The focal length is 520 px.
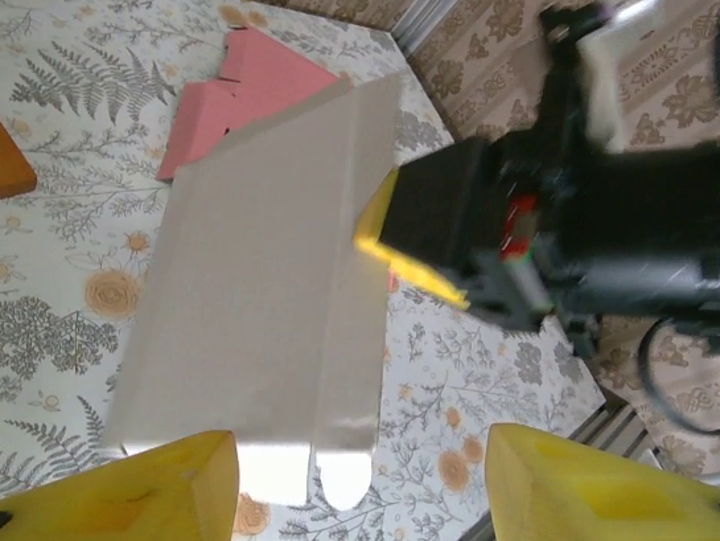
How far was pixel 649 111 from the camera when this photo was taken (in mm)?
701

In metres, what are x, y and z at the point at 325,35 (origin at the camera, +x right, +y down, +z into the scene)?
(-0.052, -0.358, 0.776)

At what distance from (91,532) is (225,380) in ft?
0.512

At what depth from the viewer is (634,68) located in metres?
0.704

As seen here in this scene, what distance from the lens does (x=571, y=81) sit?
6.18 inches

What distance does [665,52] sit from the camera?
67.6 cm

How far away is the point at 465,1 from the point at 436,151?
2.634ft

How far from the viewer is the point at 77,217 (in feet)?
1.351

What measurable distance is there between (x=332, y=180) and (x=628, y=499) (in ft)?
0.609

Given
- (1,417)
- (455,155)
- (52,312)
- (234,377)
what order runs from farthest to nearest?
1. (52,312)
2. (1,417)
3. (234,377)
4. (455,155)

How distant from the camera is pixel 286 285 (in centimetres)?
22.4

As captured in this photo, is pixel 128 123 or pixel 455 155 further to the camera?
pixel 128 123

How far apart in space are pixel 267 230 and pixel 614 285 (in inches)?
6.07

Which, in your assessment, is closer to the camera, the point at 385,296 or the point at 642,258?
the point at 642,258

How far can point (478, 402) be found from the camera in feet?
1.933

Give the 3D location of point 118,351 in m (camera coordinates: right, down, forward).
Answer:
(-0.182, 0.061, 0.383)

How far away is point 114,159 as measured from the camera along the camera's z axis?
0.458 meters

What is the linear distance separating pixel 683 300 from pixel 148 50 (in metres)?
0.567

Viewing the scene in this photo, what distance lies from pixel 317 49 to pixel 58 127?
0.415m

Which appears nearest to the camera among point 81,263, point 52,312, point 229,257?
point 229,257

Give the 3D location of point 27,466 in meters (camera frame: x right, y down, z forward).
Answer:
(-0.208, 0.122, 0.317)

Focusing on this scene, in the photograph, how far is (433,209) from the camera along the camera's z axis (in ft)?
0.597

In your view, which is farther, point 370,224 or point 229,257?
point 229,257
